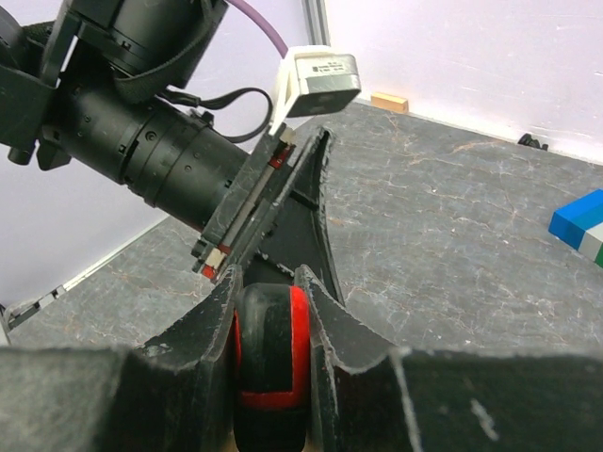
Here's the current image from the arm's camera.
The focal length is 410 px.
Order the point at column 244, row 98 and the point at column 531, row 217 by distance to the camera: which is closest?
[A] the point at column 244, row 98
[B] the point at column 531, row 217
B

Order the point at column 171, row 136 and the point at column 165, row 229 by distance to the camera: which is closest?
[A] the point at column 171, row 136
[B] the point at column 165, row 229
A

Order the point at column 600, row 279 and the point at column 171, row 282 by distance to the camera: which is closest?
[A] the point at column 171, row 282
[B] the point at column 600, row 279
B

